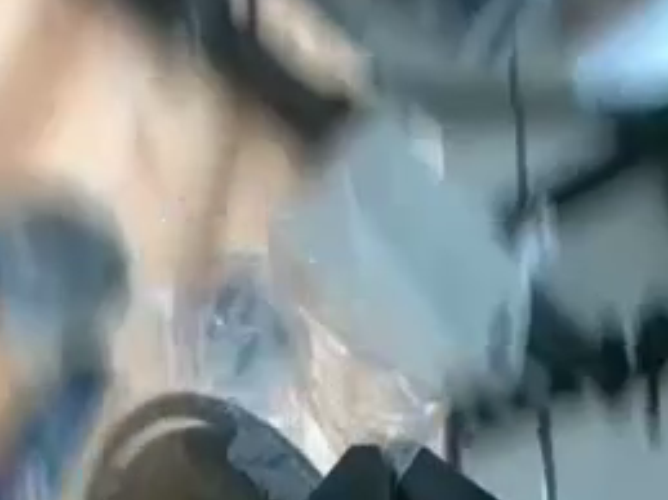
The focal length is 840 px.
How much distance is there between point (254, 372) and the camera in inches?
20.17

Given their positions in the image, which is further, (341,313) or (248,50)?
(248,50)

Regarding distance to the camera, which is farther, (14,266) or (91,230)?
(91,230)

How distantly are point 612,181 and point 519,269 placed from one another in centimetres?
10.2

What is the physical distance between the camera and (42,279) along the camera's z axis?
421mm

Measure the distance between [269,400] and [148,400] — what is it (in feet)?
0.30

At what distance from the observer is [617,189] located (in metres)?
0.69

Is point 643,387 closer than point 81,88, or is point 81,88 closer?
point 81,88

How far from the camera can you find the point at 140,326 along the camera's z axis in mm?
463

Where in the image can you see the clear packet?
[372, 274]

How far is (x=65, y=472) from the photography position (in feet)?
1.21

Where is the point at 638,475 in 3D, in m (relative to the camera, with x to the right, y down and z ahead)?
(1.021, 0.759, 2.768)

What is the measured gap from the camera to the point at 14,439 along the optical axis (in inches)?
14.36

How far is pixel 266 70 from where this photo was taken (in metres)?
0.66

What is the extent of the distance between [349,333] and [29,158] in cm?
25.4

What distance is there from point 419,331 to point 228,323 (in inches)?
5.61

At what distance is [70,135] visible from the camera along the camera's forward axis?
1.637 ft

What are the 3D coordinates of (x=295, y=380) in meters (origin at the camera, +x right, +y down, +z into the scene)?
(-0.025, 0.085, 0.539)
